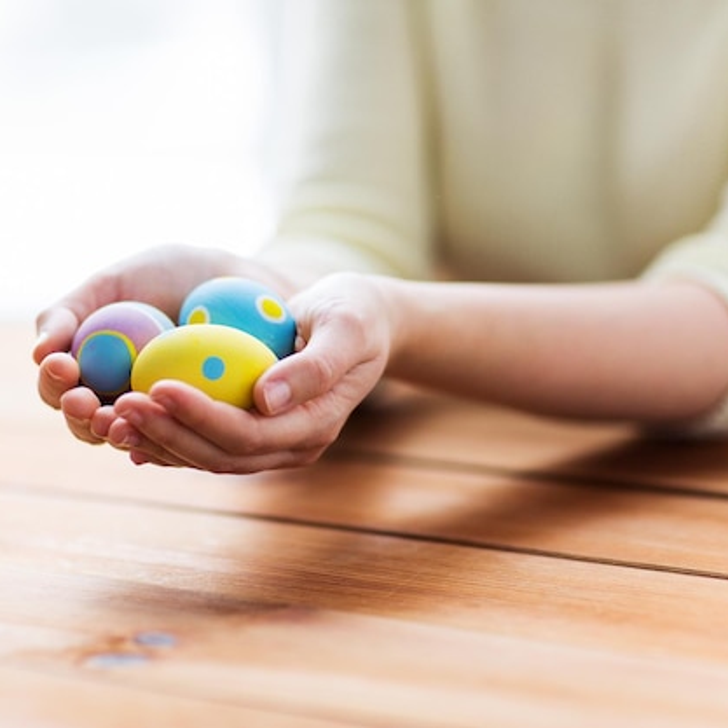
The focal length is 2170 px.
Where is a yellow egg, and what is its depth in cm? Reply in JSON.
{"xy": [205, 362], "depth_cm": 84.2}
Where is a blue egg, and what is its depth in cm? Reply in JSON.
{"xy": [241, 311], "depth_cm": 88.9}
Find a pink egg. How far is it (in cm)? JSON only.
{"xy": [116, 344], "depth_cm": 87.7}
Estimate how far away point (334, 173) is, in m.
1.210
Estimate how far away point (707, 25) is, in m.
1.156
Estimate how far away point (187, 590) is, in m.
0.865
